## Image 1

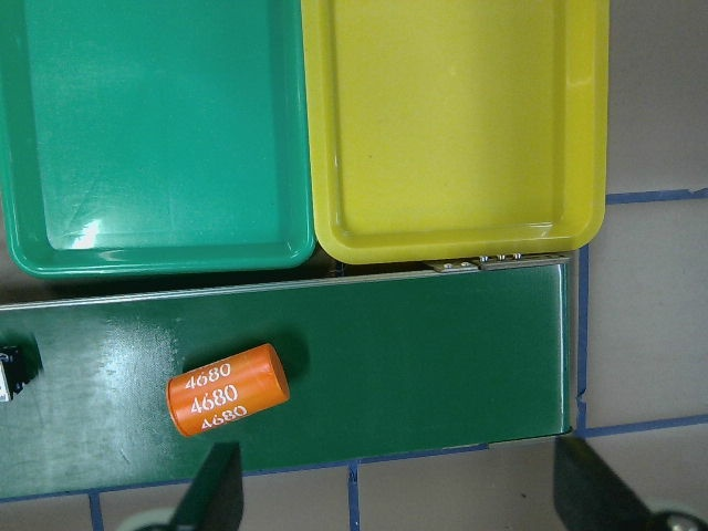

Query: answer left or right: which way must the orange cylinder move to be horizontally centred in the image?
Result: right
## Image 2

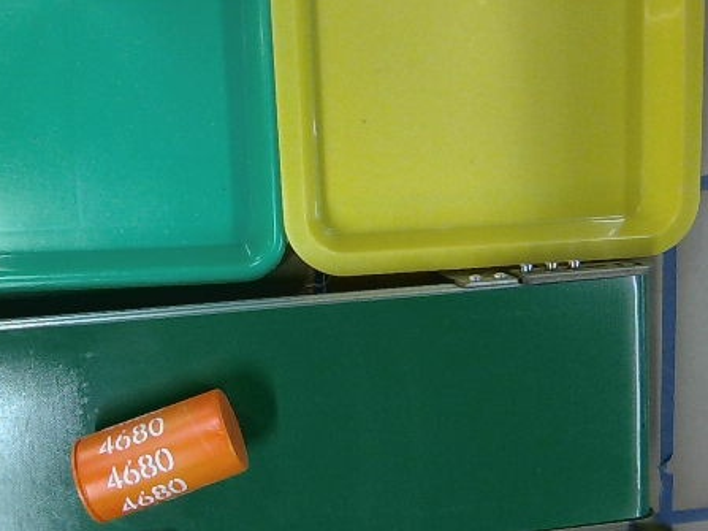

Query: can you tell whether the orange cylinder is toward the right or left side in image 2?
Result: left
